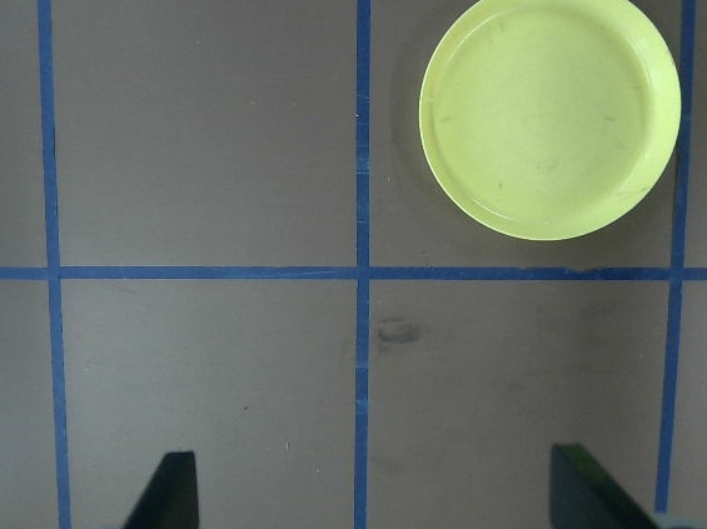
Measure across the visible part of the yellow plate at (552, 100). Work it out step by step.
Actual size ≈ 18.5 cm
Edges: (419, 108), (680, 108)
Apparent size = 680 − 419 = 261 px
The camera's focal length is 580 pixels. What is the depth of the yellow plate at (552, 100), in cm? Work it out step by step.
Depth = focal length × actual size / apparent size = 580 × 18.5 / 261 = 41.1 cm
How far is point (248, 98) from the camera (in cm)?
43.9
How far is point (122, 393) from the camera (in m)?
0.469
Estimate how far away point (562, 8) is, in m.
0.417
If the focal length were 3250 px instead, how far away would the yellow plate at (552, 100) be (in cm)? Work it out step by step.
Depth = focal length × actual size / apparent size = 3250 × 18.5 / 261 = 230.4 cm
